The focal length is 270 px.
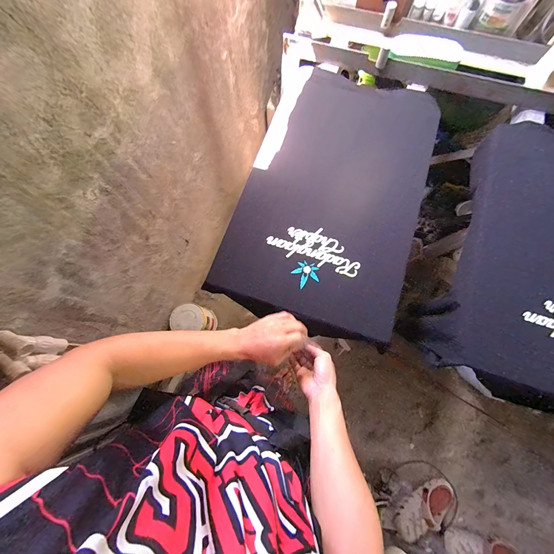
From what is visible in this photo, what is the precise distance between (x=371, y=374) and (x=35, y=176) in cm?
145.2

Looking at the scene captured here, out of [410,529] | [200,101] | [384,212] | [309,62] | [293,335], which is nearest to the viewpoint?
[293,335]

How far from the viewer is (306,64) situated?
80.6 centimetres

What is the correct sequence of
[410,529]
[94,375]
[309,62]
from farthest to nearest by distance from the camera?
[410,529] → [309,62] → [94,375]

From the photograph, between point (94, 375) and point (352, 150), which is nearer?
point (94, 375)

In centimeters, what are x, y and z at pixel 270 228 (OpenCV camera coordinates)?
(-1.5, -11.2, 61.9)

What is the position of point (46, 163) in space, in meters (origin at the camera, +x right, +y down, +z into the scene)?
(-0.476, -0.234, 0.548)

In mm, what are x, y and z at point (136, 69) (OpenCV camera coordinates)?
(-367, -542, 693)

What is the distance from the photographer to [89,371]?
0.322m

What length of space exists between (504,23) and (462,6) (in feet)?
0.392

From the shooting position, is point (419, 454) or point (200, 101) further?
point (419, 454)

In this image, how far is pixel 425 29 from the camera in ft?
2.507

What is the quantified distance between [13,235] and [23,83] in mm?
277

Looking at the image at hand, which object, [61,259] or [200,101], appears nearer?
[61,259]

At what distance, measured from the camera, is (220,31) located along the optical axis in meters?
1.042

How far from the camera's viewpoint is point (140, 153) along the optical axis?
0.792m

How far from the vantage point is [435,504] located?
1172 millimetres

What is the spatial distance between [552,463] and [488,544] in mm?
462

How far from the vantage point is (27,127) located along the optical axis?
498 mm

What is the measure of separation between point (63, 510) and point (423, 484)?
1.521 m

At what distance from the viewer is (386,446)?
4.187 ft

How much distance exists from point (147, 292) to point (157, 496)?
94.0cm

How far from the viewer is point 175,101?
0.859 m
